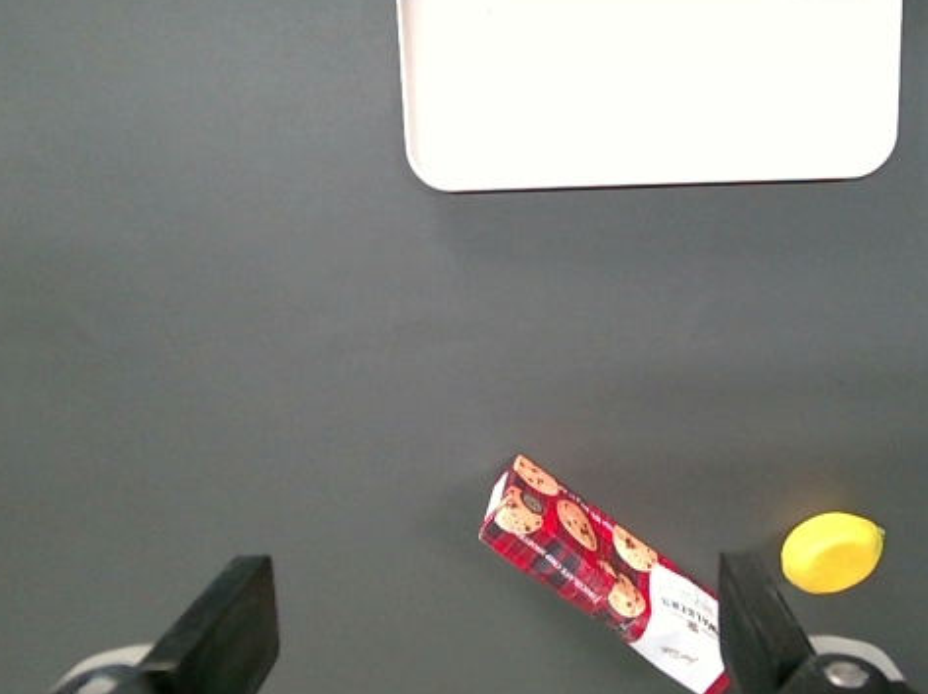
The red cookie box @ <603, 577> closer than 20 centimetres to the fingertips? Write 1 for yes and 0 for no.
0

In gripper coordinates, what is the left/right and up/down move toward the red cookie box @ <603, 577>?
right by 5.7 centimetres, down by 21.6 centimetres

